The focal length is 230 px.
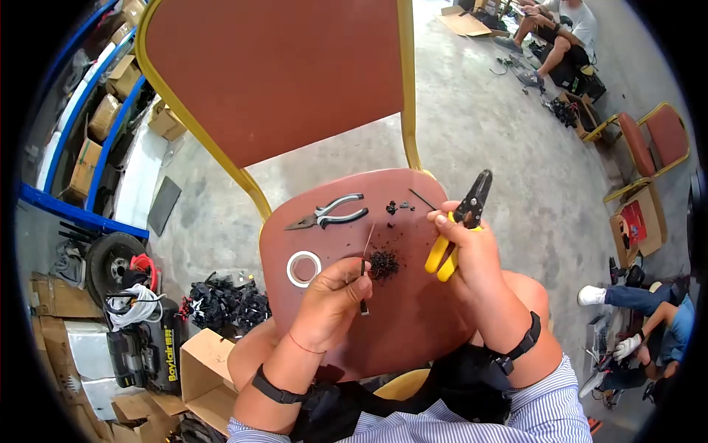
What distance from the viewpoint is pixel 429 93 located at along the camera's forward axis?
97.1 centimetres

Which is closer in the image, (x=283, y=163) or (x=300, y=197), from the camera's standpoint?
(x=300, y=197)

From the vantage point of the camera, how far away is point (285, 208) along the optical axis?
1.415 feet

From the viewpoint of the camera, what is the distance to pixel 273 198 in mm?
912

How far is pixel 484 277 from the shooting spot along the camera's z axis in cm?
23.6

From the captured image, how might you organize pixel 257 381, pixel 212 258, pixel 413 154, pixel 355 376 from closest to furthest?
1. pixel 257 381
2. pixel 355 376
3. pixel 413 154
4. pixel 212 258

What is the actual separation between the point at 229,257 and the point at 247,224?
17.7cm

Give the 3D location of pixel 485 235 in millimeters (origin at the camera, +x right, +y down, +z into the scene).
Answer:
(152, 12, 245)

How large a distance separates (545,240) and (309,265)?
100.6 cm

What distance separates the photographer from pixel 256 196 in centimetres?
47.6

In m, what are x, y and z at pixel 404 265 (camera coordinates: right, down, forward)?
(0.079, 0.070, 0.388)

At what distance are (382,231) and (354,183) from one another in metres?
0.106

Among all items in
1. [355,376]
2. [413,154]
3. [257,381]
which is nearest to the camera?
[257,381]

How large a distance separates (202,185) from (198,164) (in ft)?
0.531

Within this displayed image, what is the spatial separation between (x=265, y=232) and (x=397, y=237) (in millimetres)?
260

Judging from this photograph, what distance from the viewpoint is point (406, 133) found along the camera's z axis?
0.439 metres

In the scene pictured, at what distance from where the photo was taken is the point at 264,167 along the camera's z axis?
94.6 cm

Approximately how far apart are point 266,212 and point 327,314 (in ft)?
1.086

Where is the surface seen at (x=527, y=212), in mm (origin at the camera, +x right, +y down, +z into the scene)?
(755, -57, 814)

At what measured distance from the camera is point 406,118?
40.6 centimetres

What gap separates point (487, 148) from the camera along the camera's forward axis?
0.889 meters

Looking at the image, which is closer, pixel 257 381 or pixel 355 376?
pixel 257 381
